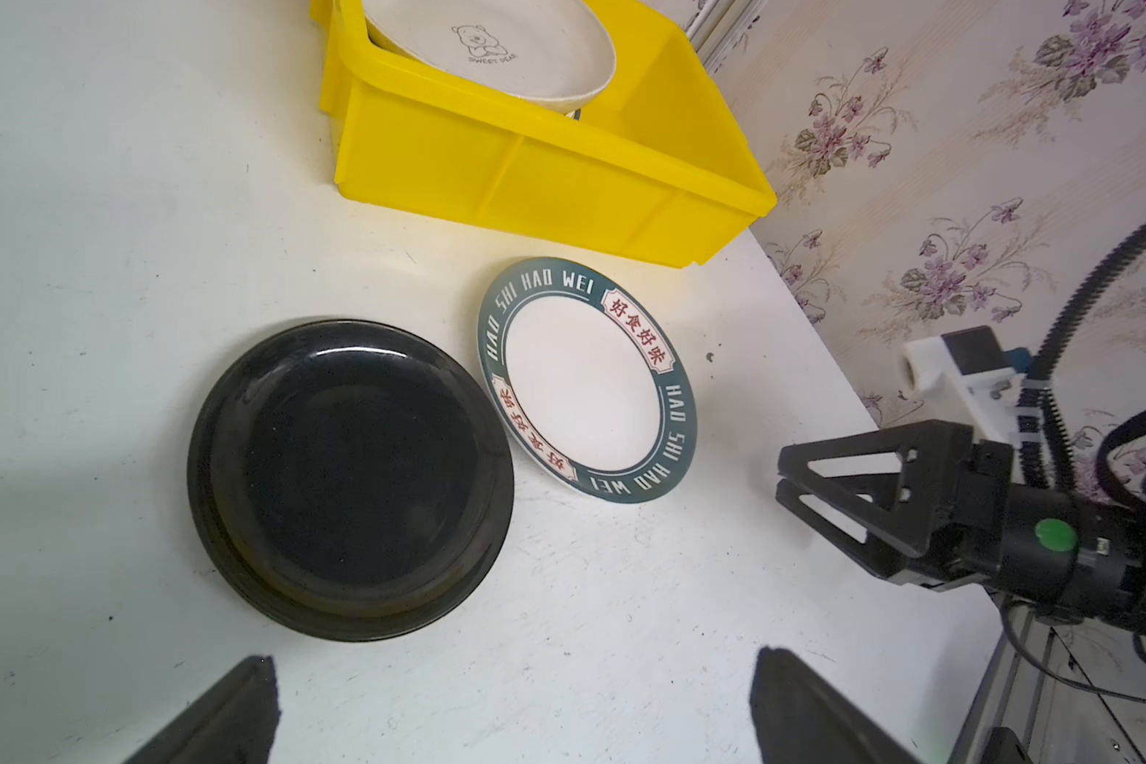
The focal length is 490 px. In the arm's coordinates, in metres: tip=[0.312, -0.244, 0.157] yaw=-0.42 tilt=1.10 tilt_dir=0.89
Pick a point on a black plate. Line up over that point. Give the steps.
Black plate: at (351, 473)
Going straight down, the gripper lands at: (358, 717)
Offset right in the image ≈ -0.021 m
Offset up in the image ≈ 0.096 m
Image right, in the arm's axes = (cos(yaw), sin(yaw)) = (cos(-0.42), sin(-0.42)) = (0.913, -0.408)
Image up, in the arm's axes = (-sin(yaw), cos(yaw)) = (0.408, 0.913)
Move = offset right × image right + offset up × image up = -0.021 × (0.913, -0.408) + 0.096 × (0.408, 0.913) = (0.020, 0.096) m
Target = tip + move = (0.312, -0.244) + (0.020, 0.096) = (0.332, -0.148) m
Length of the move = √(0.020² + 0.096²) = 0.098 m
Lined up before moving (within 0.02 m)? 0.098 ≥ 0.02, so no
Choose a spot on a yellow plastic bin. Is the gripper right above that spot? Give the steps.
Yellow plastic bin: at (643, 182)
Going straight down, the gripper lands at: (358, 717)
Offset right in the image ≈ 0.139 m
Offset up in the image ≈ 0.316 m
Image right, in the arm's axes = (cos(yaw), sin(yaw)) = (cos(-0.42), sin(-0.42)) = (0.913, -0.408)
Image up, in the arm's axes = (-sin(yaw), cos(yaw)) = (0.408, 0.913)
Move = offset right × image right + offset up × image up = 0.139 × (0.913, -0.408) + 0.316 × (0.408, 0.913) = (0.256, 0.232) m
Target = tip + move = (0.312, -0.244) + (0.256, 0.232) = (0.568, -0.012) m
Length of the move = √(0.256² + 0.232²) = 0.345 m
Lined up (within 0.02 m)? 0.345 ≥ 0.02, so no
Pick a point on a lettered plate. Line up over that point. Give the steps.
Lettered plate: at (580, 361)
Going straight down, the gripper lands at: (358, 717)
Offset right in the image ≈ 0.122 m
Offset up in the image ≈ 0.207 m
Image right, in the arm's axes = (cos(yaw), sin(yaw)) = (cos(-0.42), sin(-0.42)) = (0.913, -0.408)
Image up, in the arm's axes = (-sin(yaw), cos(yaw)) = (0.408, 0.913)
Move = offset right × image right + offset up × image up = 0.122 × (0.913, -0.408) + 0.207 × (0.408, 0.913) = (0.196, 0.139) m
Target = tip + move = (0.312, -0.244) + (0.196, 0.139) = (0.508, -0.105) m
Length of the move = √(0.196² + 0.139²) = 0.240 m
Lined up before moving (within 0.02 m)? 0.240 ≥ 0.02, so no
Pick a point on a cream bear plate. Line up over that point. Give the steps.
Cream bear plate: at (497, 27)
Going straight down, the gripper lands at: (358, 717)
Offset right in the image ≈ 0.021 m
Offset up in the image ≈ 0.433 m
Image right, in the arm's axes = (cos(yaw), sin(yaw)) = (cos(-0.42), sin(-0.42)) = (0.913, -0.408)
Image up, in the arm's axes = (-sin(yaw), cos(yaw)) = (0.408, 0.913)
Move = offset right × image right + offset up × image up = 0.021 × (0.913, -0.408) + 0.433 × (0.408, 0.913) = (0.196, 0.387) m
Target = tip + move = (0.312, -0.244) + (0.196, 0.387) = (0.508, 0.143) m
Length of the move = √(0.196² + 0.387²) = 0.434 m
Lined up before moving (within 0.02 m)? 0.434 ≥ 0.02, so no
